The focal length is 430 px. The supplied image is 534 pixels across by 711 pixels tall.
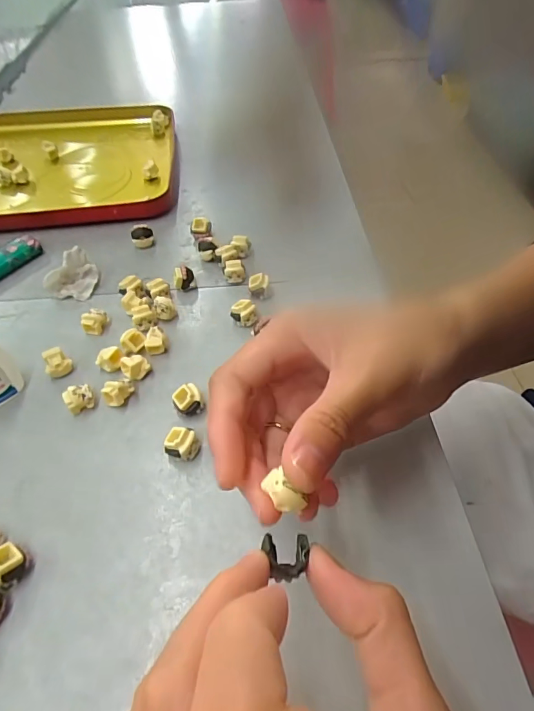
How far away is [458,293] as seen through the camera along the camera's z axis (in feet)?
0.670

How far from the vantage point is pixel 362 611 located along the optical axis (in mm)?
123

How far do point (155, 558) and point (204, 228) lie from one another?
0.777 ft

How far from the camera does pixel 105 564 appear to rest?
191 mm

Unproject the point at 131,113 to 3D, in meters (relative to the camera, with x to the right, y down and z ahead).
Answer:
(-0.148, -0.264, 0.470)

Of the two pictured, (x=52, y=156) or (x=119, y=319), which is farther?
(x=52, y=156)

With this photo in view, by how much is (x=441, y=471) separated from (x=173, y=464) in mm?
135

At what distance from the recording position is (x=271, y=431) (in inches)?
7.54

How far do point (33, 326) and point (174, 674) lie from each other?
0.837ft

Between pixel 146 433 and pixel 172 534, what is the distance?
0.058m

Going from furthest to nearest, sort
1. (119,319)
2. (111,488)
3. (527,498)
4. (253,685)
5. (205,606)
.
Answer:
1. (527,498)
2. (119,319)
3. (111,488)
4. (205,606)
5. (253,685)

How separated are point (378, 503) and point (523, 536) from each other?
0.701ft

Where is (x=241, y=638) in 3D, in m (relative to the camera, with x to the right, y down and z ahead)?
(-0.005, 0.053, 0.080)

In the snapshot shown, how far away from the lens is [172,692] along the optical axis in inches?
3.37

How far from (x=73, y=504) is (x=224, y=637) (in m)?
0.154

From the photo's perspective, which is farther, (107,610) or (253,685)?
(107,610)

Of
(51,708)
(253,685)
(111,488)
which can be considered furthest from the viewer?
(111,488)

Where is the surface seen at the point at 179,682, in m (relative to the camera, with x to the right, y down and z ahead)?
(-0.018, 0.066, 0.087)

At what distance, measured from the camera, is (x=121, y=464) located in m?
0.222

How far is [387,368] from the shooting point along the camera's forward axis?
16.1 cm

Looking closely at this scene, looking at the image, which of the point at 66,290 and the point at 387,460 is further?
the point at 66,290

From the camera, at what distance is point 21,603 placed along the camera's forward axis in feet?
0.595

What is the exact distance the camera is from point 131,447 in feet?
0.751
